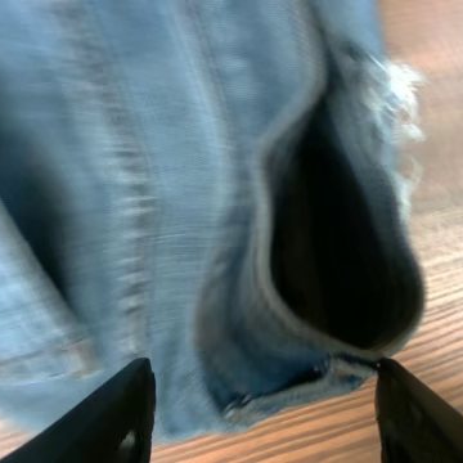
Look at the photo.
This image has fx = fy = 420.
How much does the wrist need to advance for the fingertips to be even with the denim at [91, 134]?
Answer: 11.5cm
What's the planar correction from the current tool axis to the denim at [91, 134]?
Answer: left 7.8cm, up 3.0cm
